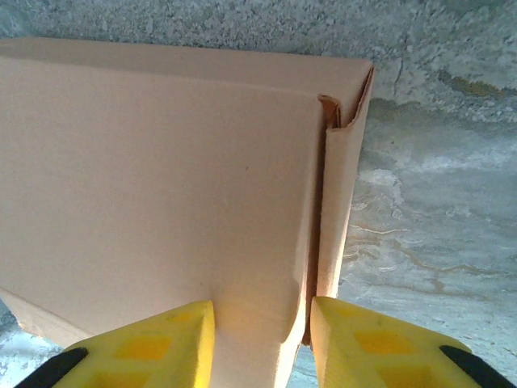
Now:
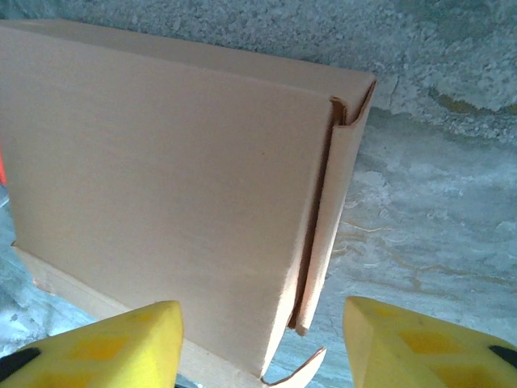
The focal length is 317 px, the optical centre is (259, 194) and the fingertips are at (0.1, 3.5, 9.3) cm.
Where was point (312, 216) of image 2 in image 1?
[313, 231]
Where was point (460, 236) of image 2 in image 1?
[486, 233]
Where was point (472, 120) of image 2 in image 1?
[492, 104]
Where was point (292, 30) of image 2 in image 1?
[276, 19]
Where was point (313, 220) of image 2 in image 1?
[315, 235]
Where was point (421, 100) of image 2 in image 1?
[430, 86]
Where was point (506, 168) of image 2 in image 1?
out of view
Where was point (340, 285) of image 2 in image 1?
[355, 291]
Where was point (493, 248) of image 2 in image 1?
out of view
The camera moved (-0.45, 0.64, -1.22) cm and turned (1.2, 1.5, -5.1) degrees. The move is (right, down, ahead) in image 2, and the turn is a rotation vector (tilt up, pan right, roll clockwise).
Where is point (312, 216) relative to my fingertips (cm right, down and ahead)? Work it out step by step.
In image 1: (313, 231)
Lens distortion: small
Without the rotation = (313, 231) rotated by (-1.2, -1.5, 5.1) degrees = (301, 242)
Parallax in y = 242 - 216 = 26 px
Pixels from centre = 242 - 194 = 48 px
Depth = (focal length * move down - pixels from centre * move ahead) / parallax = (317 * 0.64 - 48 * (-1.22)) / 26 = (202.88 - (-58.56)) / 26 = 261.44 / 26 = 10.1 cm
Right of the camera = (x - centre x) * depth / focal length = (312 - 259) * 10.1 / 317 = 1.7 cm
Down from the camera = (y - centre y) * depth / focal length = (216 - 194) * 10.1 / 317 = 0.7 cm
Offset = (right, down, depth) - fingertips = (1.7, 0.7, 10.1) - (0.1, 3.5, 9.3) = (1.6, -2.8, 0.8) cm
Would closing now pinch that exact spot? no
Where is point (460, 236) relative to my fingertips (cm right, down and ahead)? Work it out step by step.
In image 1: (486, 233)
Lens distortion: small
Without the rotation = (486, 233) rotated by (-1.2, -1.5, 5.1) degrees = (470, 258)
Parallax in y = 258 - 236 = 22 px
Pixels from centre = 258 - 194 = 64 px
Depth = (focal length * move down - pixels from centre * move ahead) / parallax = (317 * 0.64 - 64 * (-1.22)) / 22 = (202.88 - (-78.08)) / 22 = 280.96 / 22 = 12.8 cm
Right of the camera = (x - centre x) * depth / focal length = (460 - 259) * 12.8 / 317 = 8.1 cm
Down from the camera = (y - centre y) * depth / focal length = (236 - 194) * 12.8 / 317 = 1.7 cm
Offset = (right, down, depth) - fingertips = (8.1, 1.7, 12.8) - (0.1, 3.5, 9.3) = (8.0, -1.8, 3.5) cm
Would closing now pinch that exact spot? no
